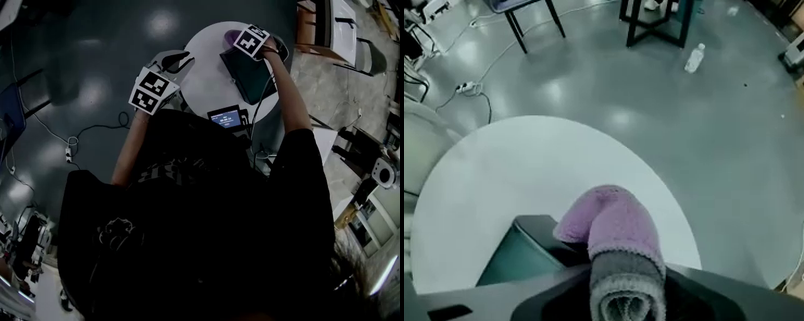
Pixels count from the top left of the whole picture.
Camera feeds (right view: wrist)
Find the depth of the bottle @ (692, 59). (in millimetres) The camera is 990mm from the bottle @ (692, 59).
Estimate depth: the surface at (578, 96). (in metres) Roughly 1.069m from the viewpoint.
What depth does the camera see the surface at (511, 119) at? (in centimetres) Its depth is about 24.0cm.
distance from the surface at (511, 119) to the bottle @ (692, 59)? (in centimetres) 124.9cm
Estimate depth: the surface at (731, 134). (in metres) Depth: 0.918m.
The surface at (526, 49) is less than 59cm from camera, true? no
